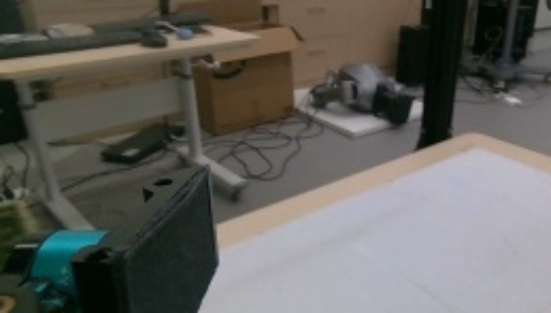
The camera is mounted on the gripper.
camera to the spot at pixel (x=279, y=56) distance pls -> About 260.6cm.
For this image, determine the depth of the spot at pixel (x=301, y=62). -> About 306.4cm.
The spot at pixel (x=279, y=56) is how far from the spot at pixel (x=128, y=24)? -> About 98.6cm.
